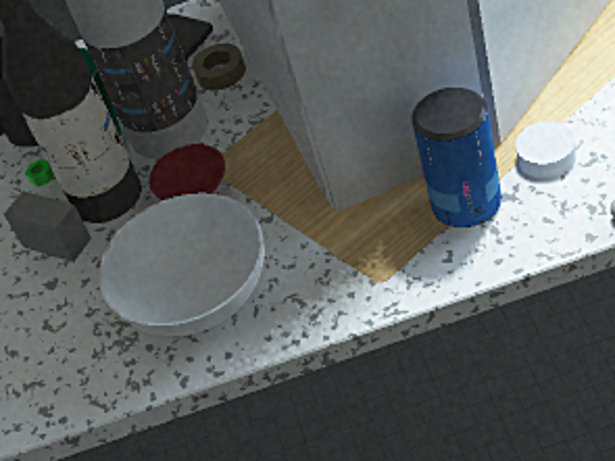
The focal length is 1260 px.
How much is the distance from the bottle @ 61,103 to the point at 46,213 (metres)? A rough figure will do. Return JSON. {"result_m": 0.13}
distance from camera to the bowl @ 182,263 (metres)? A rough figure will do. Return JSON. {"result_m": 1.21}
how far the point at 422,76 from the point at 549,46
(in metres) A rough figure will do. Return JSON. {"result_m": 0.17}
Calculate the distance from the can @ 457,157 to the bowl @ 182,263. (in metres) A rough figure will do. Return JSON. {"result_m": 0.29}
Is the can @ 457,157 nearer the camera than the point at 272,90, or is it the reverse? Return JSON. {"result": "can @ 457,157"}
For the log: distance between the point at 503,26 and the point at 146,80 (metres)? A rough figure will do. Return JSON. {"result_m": 0.35}
